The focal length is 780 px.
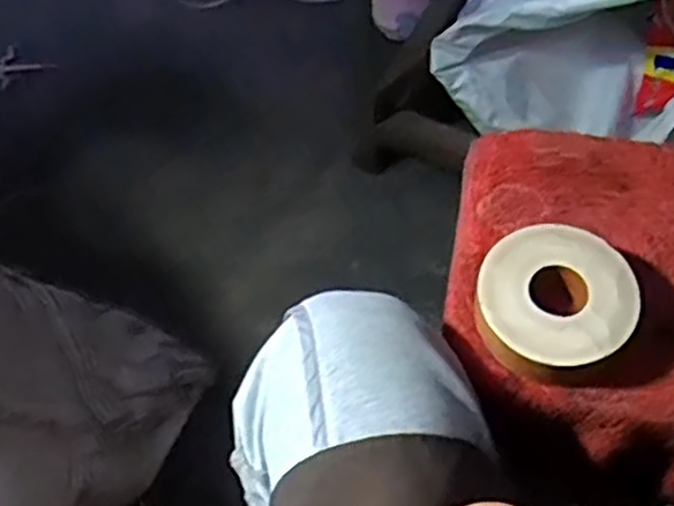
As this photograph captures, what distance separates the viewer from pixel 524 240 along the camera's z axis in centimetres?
50.3

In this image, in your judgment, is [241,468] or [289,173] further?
[289,173]

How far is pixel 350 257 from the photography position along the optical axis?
105.5 centimetres

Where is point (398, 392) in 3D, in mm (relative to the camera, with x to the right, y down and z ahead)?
(35, 78, 435)

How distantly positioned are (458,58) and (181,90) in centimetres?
35.4

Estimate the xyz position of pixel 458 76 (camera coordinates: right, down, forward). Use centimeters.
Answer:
(14.9, -21.6, 95.4)

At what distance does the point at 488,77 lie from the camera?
0.970 metres

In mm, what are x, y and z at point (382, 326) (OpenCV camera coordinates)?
(27, 43, 458)

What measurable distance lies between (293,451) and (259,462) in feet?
0.137

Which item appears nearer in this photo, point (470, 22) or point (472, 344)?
point (472, 344)

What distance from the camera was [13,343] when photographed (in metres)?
0.783

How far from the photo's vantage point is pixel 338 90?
1.002m

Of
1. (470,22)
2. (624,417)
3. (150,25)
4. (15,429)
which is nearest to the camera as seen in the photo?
(624,417)

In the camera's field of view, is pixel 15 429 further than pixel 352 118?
No

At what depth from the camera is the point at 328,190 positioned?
104.3 centimetres

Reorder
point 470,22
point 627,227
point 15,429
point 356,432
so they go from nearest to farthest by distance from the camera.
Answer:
1. point 356,432
2. point 627,227
3. point 15,429
4. point 470,22

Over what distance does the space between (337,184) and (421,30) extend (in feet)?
0.832

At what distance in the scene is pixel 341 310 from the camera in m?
0.470

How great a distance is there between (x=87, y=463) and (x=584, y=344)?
52.5cm

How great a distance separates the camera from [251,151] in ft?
3.363

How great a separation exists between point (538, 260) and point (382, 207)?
54.8cm

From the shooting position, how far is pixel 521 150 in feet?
1.902

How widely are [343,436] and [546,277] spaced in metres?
0.182
